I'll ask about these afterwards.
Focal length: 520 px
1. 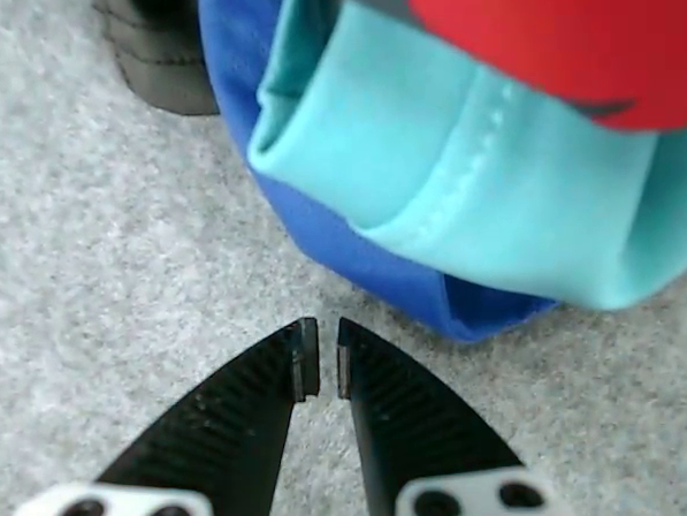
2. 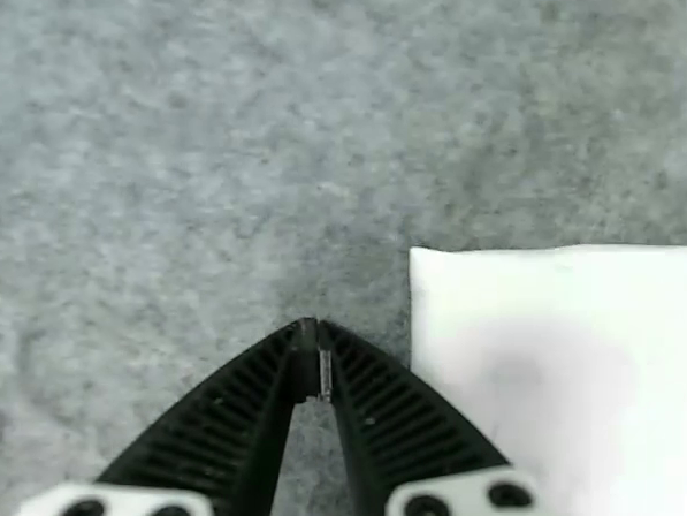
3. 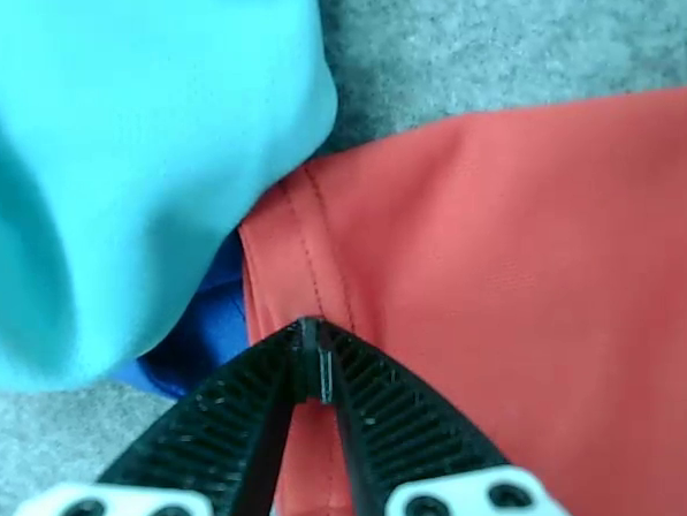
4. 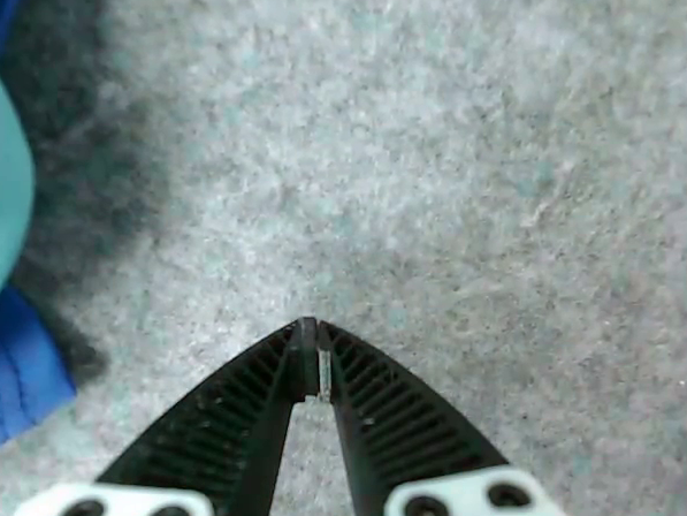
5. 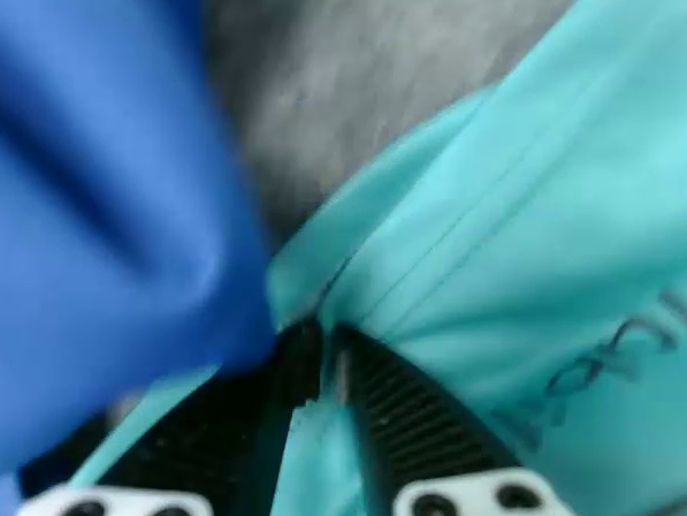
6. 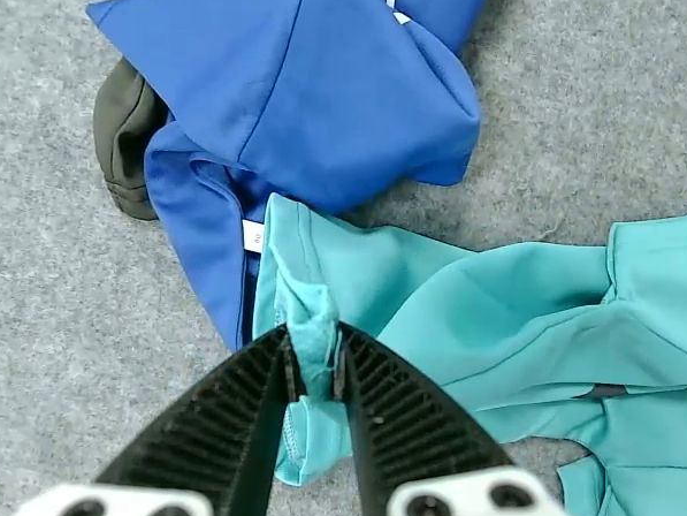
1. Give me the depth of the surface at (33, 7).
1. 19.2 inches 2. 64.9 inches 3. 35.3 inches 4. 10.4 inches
4
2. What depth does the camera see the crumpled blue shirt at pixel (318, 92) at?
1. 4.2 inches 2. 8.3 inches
2
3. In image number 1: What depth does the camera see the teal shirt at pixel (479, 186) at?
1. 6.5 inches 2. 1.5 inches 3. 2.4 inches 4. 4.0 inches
3
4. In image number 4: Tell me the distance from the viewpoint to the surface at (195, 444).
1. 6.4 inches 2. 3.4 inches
2
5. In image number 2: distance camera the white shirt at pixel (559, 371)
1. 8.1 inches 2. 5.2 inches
2
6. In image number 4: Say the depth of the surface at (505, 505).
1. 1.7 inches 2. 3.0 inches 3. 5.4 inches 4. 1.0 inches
2
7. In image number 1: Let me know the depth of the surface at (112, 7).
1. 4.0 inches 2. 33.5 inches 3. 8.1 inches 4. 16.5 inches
1
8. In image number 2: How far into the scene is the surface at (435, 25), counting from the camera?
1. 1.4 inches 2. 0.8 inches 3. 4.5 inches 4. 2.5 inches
3
